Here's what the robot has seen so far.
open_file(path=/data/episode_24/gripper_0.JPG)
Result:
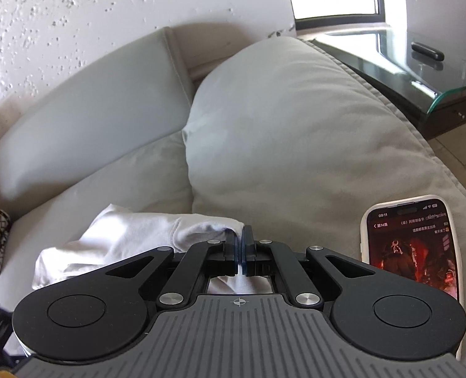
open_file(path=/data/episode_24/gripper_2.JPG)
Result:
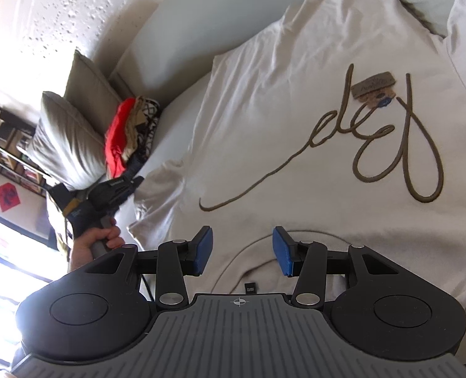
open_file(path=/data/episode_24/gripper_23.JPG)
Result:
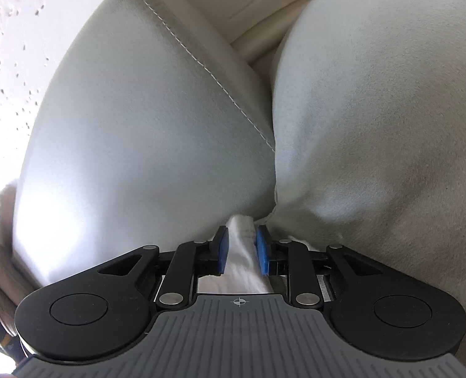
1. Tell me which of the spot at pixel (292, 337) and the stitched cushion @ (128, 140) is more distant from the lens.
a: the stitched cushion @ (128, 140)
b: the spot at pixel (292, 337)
a
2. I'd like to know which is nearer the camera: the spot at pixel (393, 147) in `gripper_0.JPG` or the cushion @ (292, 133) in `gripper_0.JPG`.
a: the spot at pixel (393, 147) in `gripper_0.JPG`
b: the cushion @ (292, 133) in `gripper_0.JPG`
a
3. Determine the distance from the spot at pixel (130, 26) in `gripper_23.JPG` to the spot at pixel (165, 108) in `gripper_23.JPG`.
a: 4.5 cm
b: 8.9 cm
b
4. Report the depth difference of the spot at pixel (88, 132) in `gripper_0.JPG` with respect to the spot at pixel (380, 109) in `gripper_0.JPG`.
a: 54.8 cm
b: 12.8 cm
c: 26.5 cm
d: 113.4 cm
c
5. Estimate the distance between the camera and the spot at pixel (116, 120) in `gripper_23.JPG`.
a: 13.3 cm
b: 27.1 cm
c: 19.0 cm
c
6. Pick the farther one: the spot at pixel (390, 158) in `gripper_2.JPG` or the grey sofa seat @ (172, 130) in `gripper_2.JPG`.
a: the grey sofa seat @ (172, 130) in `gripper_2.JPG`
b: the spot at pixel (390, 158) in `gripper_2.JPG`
a
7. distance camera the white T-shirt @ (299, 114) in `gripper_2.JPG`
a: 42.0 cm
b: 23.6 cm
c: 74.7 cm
b
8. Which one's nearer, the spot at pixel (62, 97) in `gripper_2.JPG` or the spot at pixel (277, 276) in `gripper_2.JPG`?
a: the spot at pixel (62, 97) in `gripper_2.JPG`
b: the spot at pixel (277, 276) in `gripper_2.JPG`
b
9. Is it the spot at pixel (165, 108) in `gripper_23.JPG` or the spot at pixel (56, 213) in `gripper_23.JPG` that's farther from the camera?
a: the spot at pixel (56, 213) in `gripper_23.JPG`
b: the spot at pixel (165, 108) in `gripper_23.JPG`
a
